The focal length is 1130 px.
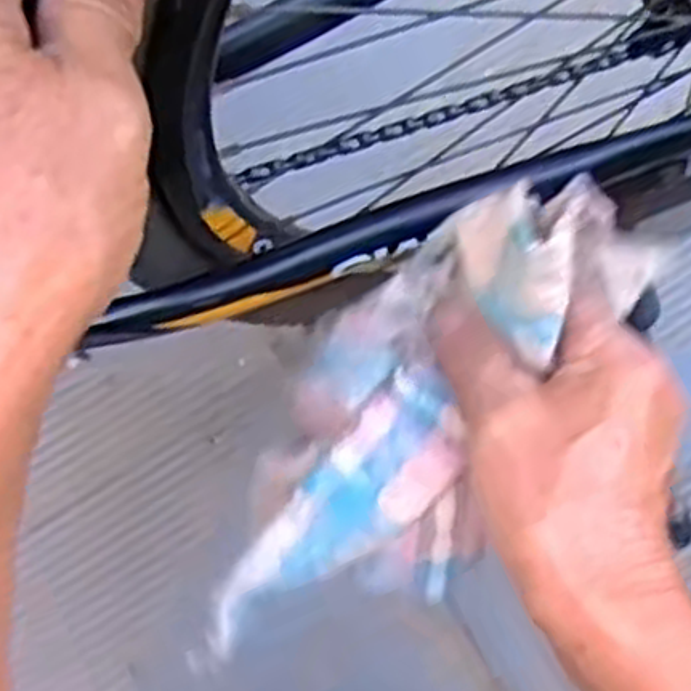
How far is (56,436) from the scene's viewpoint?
71.3 cm

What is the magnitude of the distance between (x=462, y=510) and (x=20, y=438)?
0.652ft

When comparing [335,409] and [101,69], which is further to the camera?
[335,409]

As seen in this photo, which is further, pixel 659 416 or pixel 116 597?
pixel 116 597

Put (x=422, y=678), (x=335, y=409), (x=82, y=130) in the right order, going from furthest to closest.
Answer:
(x=422, y=678) > (x=335, y=409) > (x=82, y=130)

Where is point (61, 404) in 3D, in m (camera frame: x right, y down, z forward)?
(-0.177, 0.037, 0.714)

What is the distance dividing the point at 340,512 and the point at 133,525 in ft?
1.112

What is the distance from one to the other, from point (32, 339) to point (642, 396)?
0.207 m

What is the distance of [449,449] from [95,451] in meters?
0.379

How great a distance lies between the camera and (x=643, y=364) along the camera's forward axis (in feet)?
1.194

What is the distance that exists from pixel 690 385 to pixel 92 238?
54.3cm

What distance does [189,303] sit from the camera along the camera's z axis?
44.2 centimetres

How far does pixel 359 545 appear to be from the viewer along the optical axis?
386 mm

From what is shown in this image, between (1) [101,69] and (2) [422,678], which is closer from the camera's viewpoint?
(1) [101,69]

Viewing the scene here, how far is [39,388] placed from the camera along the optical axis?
0.741 feet

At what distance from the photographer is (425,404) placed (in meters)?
0.386

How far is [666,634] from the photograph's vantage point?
12.93 inches

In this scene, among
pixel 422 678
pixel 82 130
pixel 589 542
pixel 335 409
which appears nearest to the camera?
pixel 82 130

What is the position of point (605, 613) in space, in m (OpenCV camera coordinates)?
(0.078, 0.080, 0.334)

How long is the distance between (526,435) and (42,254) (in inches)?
7.11

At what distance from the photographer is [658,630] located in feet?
1.080

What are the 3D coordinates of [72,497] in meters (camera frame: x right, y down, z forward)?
(-0.168, 0.094, 0.702)

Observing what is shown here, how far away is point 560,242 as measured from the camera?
34.2cm
